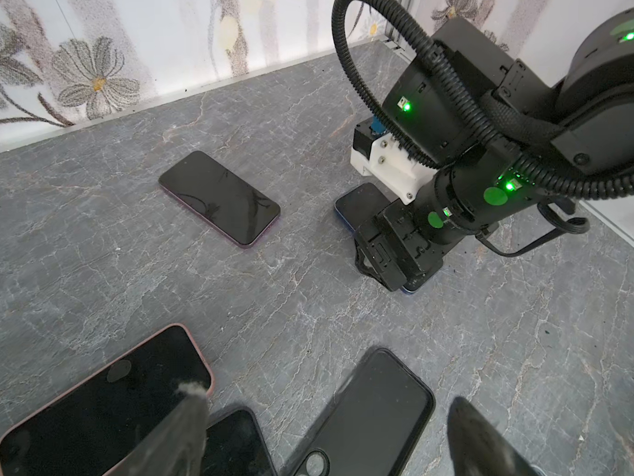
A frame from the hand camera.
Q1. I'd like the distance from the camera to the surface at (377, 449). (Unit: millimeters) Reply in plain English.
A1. The depth of the surface at (377, 449) is 277 mm.

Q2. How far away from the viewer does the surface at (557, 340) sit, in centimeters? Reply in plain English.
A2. The surface at (557, 340) lies at roughly 35 cm from the camera.

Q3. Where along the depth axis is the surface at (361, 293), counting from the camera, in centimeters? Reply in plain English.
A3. The range from the camera to the surface at (361, 293) is 35 cm.

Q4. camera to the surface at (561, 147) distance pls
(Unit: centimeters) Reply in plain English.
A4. From where the picture was taken, the surface at (561, 147) is about 15 cm away.

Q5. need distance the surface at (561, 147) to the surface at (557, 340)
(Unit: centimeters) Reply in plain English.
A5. Between the surface at (561, 147) and the surface at (557, 340), the distance is 30 cm.

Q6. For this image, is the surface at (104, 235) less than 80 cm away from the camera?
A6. yes

